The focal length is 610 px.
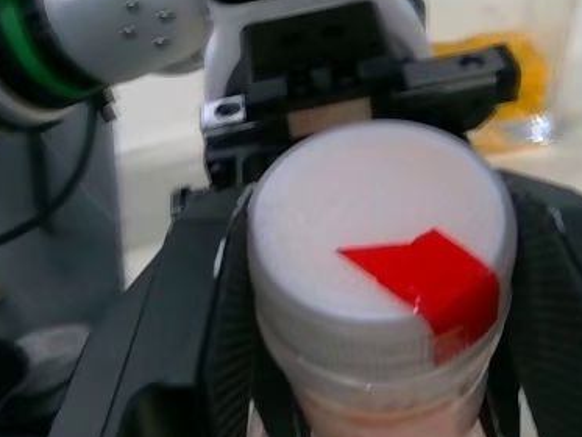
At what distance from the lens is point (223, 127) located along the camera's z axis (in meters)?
0.13

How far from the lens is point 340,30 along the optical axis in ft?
0.46

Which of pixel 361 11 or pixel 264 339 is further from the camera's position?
pixel 361 11

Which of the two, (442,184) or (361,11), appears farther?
(361,11)

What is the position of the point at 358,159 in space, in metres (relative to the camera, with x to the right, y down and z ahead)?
(0.010, -0.009, 0.091)

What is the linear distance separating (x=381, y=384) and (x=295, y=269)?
1.8 cm

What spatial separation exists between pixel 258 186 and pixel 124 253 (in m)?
0.27

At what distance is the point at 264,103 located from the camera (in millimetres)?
129

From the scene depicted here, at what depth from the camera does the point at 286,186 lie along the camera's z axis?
8.9cm

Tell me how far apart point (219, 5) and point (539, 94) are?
0.798ft

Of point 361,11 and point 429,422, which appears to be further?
point 361,11

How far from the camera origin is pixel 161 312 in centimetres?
6.5

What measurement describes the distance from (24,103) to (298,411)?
19.9 cm

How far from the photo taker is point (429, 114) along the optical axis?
0.14 meters

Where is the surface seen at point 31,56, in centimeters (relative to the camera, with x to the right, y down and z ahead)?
(-9.5, -5.9, 22.4)

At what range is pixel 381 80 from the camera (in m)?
0.13

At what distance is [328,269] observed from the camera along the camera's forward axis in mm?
78

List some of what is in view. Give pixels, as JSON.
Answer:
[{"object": "square bottle", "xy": [511, 19]}]
